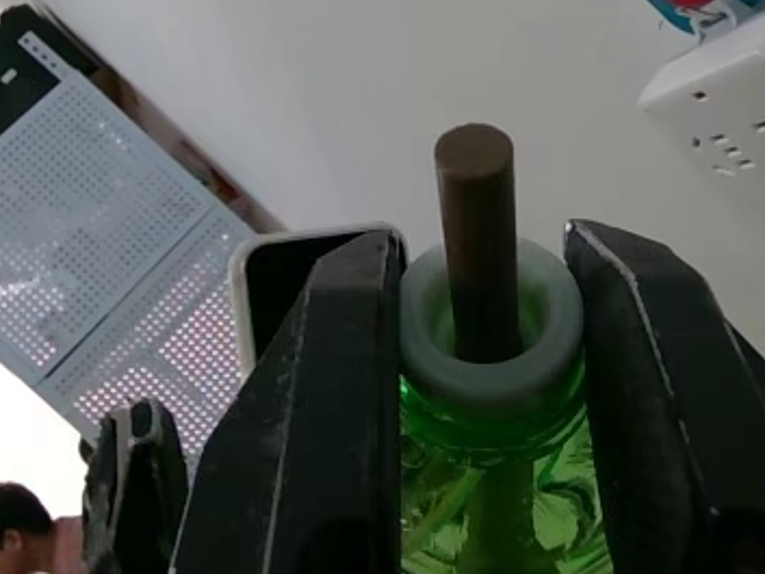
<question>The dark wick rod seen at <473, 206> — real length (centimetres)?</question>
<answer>2.5 centimetres.</answer>
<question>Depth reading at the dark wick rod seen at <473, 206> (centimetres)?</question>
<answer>7.9 centimetres.</answer>
